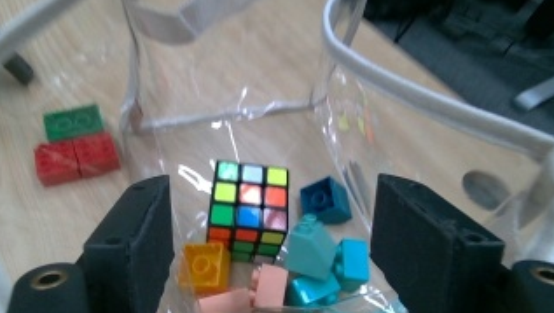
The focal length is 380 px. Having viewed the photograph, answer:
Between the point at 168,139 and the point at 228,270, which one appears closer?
the point at 228,270

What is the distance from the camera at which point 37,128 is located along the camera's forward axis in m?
0.336

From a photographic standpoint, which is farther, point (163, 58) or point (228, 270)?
point (163, 58)

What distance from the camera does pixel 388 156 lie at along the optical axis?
0.401 metres

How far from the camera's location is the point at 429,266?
7.8 cm

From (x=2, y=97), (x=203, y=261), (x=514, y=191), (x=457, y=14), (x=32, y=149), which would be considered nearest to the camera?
(x=203, y=261)

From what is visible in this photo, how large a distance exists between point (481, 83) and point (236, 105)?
1.512 meters

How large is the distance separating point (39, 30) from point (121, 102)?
0.223 m

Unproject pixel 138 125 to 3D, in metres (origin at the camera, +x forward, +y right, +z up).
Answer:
(0.354, -0.132, 0.030)

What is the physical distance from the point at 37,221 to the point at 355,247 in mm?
252

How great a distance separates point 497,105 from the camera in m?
1.555

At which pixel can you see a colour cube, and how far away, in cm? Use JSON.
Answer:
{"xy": [250, 207], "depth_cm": 26.8}

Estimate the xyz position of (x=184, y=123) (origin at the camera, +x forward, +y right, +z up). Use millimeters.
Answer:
(372, -92, 33)

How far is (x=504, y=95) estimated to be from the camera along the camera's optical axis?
63.03 inches

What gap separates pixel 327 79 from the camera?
0.451 meters

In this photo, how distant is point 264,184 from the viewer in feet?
0.924

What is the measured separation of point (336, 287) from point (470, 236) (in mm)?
216

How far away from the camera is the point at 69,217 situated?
29.2 centimetres
